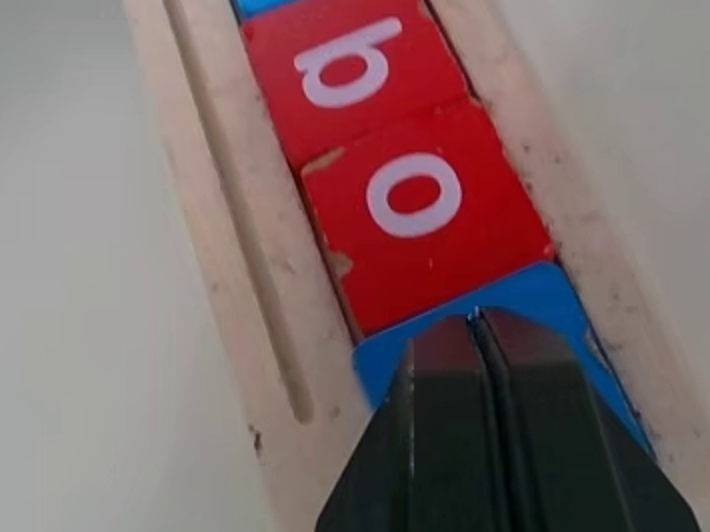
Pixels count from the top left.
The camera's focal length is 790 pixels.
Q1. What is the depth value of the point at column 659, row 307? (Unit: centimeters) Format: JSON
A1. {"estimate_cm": 11.7}

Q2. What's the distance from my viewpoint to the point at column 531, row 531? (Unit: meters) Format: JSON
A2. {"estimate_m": 0.059}

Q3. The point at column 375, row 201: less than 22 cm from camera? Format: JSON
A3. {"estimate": true}

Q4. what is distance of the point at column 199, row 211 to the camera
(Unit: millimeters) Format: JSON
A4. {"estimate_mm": 140}

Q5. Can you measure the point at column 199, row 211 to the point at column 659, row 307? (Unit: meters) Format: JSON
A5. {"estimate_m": 0.078}

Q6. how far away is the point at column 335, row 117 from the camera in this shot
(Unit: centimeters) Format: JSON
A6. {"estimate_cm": 13.6}

